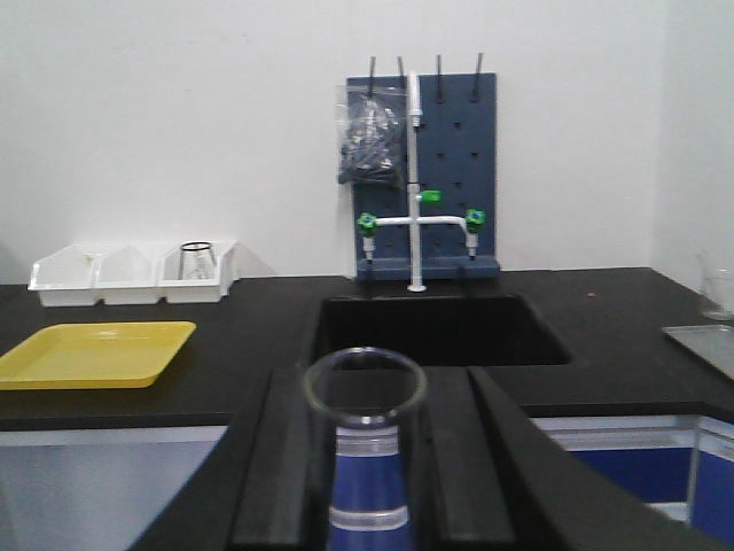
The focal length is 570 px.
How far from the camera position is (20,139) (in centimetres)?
153.1

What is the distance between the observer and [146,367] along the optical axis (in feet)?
3.57

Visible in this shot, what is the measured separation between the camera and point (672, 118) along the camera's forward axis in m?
1.44

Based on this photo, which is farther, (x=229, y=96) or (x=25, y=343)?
(x=229, y=96)

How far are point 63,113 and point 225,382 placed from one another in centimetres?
95.7

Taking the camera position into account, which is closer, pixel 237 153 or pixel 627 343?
pixel 627 343

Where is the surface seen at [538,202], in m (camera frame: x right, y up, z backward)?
(0.479, 0.157, -1.590)

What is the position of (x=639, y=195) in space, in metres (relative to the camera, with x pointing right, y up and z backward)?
(0.757, 0.175, -1.587)

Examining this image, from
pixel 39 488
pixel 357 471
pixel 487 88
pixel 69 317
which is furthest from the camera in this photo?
pixel 487 88

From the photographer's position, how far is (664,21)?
146.1cm

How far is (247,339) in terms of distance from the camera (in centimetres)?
121.0

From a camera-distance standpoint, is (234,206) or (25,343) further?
(234,206)

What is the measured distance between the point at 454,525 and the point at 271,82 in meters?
1.53

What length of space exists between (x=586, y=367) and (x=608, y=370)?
0.04 m

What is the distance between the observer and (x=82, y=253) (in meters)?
1.61

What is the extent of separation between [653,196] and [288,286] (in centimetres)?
103.6

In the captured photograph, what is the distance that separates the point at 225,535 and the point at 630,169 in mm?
1693

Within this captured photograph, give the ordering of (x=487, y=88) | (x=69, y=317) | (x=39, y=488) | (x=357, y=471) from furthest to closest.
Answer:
(x=487, y=88) → (x=69, y=317) → (x=39, y=488) → (x=357, y=471)

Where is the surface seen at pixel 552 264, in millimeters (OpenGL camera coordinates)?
(533, -18, -1637)

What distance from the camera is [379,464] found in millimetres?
103

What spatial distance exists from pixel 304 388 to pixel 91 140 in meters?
1.64

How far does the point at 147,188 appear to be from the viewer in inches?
61.98

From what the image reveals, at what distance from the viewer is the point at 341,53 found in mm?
1480
